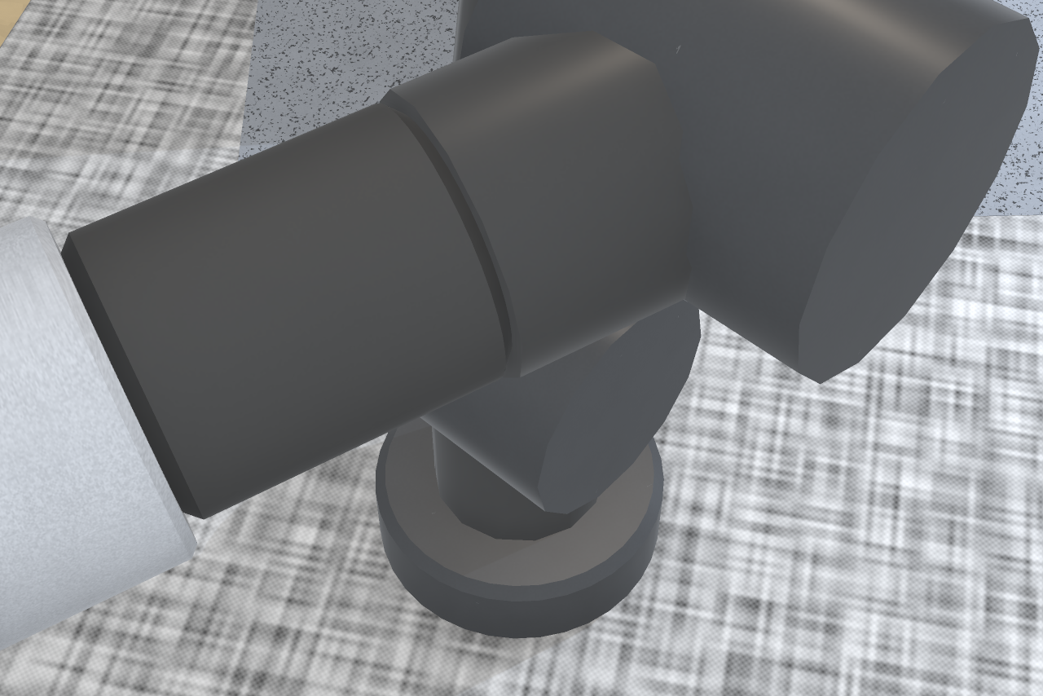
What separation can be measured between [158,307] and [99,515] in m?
0.04

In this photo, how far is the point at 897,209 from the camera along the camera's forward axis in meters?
0.30

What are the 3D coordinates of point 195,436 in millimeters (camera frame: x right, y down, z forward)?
(-58, 16, 278)

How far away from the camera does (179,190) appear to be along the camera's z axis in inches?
11.64

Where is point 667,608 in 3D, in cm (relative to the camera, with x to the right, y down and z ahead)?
(5.5, 9.9, 59.1)

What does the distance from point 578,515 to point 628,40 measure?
297 mm

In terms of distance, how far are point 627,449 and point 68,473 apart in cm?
29.1

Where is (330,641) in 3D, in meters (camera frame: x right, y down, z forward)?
(-0.071, 0.109, 0.581)

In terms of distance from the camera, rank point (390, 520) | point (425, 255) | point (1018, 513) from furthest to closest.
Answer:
point (1018, 513) → point (390, 520) → point (425, 255)

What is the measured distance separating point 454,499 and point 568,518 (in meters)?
0.04

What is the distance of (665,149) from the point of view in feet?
0.97

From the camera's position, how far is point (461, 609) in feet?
1.87

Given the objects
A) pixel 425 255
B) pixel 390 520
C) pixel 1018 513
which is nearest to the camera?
pixel 425 255

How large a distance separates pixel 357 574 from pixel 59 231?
0.23 m

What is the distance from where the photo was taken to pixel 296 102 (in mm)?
769

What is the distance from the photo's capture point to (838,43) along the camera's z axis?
286 millimetres

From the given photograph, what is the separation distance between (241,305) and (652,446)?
338 mm

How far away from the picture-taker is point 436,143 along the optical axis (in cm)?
29.2

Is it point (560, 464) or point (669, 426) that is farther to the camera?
point (669, 426)

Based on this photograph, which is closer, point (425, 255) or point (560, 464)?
point (425, 255)

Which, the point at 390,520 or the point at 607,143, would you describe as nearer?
the point at 607,143

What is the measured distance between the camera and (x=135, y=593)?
59.4cm

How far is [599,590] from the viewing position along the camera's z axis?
0.57 m
